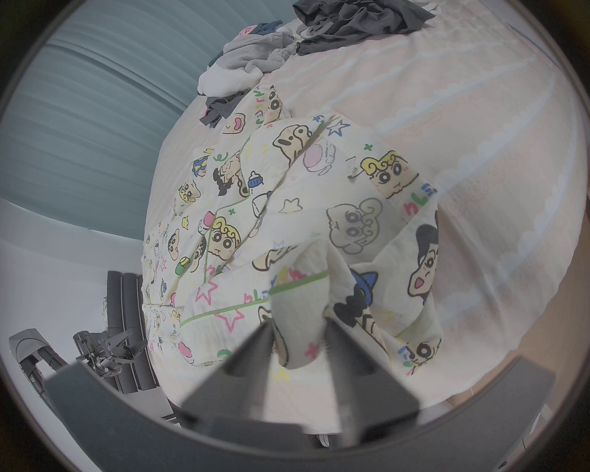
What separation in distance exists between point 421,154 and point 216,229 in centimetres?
20.6

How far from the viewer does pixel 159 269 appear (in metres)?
0.246

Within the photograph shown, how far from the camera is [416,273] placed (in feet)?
0.252

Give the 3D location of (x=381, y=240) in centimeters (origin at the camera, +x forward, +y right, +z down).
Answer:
(10.5, 6.2, 0.3)

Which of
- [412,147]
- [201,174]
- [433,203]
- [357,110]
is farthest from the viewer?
[201,174]

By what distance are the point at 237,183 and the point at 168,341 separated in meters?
0.276

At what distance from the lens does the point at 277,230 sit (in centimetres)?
14.9

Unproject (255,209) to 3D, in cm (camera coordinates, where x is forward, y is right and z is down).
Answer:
(16.7, -4.2, -2.8)

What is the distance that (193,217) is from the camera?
8.55 inches

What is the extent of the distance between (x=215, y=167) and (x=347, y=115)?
0.570 ft

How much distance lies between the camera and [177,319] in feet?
0.624

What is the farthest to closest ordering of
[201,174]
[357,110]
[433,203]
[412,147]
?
[201,174]
[357,110]
[412,147]
[433,203]

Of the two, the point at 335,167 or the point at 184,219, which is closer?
the point at 335,167

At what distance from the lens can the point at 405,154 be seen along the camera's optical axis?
0.106 m

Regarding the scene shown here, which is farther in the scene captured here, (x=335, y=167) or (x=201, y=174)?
(x=201, y=174)

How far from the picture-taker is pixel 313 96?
0.174 meters

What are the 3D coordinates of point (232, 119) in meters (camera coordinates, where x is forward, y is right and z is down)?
(0.158, -0.075, -0.140)

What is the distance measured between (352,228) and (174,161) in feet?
2.118

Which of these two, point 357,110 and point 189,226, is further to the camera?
point 189,226

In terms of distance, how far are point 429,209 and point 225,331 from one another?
0.165 m

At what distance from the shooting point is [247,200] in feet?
0.567

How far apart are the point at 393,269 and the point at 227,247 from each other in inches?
5.89

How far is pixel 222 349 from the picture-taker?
10.7 cm
